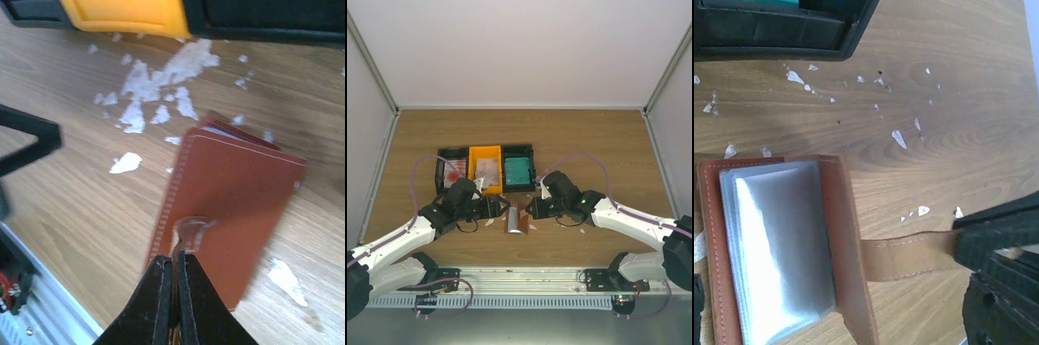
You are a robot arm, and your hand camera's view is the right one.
From the viewpoint of this photo, the card holder at (853, 253) is 176 millimeters away.
The spot at (993, 108) lies at roughly 471 millimeters from the camera.
Of the two, the spot at (912, 301) and the spot at (968, 62), the farther is the spot at (968, 62).
From the camera's viewpoint, the farther of the spot at (762, 177) and the spot at (954, 43) is the spot at (954, 43).
Between the spot at (866, 78) and the spot at (702, 181), the one that lies farther from the camera is the spot at (866, 78).
Measured point to point, the spot at (993, 108) and the spot at (702, 181) are 396 millimeters apart.
